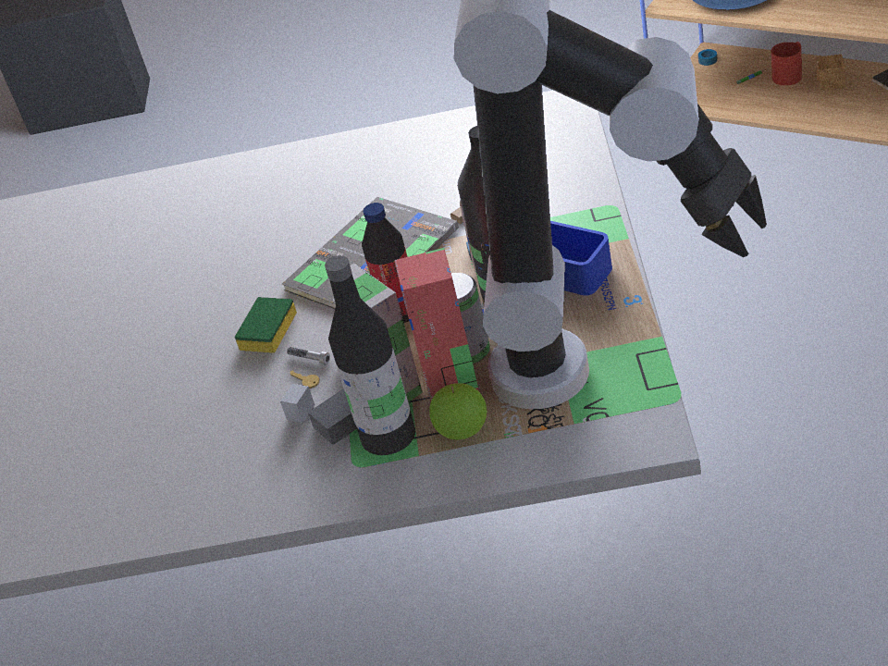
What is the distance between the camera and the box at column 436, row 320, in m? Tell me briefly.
I'd estimate 1.84 metres.
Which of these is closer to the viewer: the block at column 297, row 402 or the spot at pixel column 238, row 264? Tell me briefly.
Pretty sure it's the block at column 297, row 402.
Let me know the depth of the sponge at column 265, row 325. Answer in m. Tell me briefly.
Maybe 2.11 metres.
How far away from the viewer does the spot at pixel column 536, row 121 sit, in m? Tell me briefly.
The spot at pixel column 536, row 121 sits about 1.66 metres away.
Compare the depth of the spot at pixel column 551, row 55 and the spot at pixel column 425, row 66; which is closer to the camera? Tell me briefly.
The spot at pixel column 551, row 55 is the nearer one.
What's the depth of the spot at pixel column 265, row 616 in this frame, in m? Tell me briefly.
Close to 2.56 metres.
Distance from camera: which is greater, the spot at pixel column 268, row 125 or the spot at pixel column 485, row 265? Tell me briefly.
The more distant is the spot at pixel column 268, row 125.
